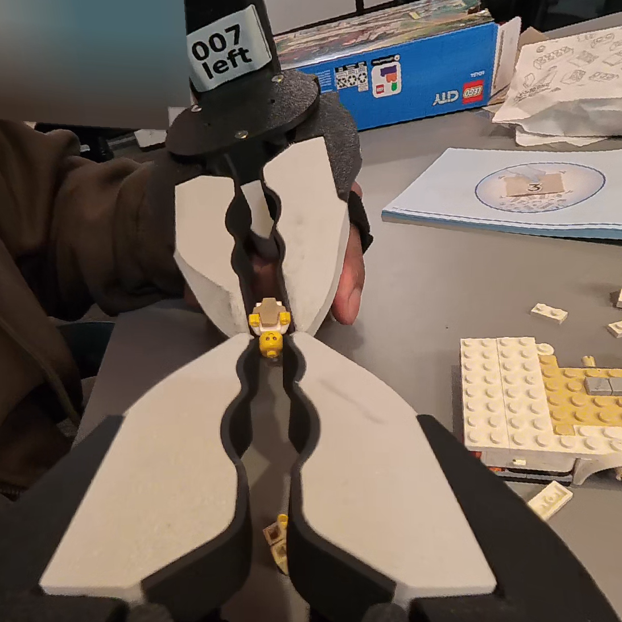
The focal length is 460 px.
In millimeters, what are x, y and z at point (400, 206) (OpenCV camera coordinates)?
(70, -80, 393)

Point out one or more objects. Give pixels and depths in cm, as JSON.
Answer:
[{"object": "grey desk", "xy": [469, 297], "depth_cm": 29.1}]

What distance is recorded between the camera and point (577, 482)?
179 millimetres

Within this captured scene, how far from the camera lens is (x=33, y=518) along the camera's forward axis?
0.217ft

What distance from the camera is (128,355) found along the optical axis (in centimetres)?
30.2

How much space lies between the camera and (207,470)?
0.255ft

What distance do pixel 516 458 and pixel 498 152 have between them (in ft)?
1.091

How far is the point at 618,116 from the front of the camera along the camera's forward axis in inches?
16.15

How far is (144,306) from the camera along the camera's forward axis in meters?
0.347

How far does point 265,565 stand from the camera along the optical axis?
17.4cm

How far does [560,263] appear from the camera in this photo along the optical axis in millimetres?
302

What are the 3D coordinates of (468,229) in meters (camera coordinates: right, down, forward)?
(0.112, -0.055, 0.354)
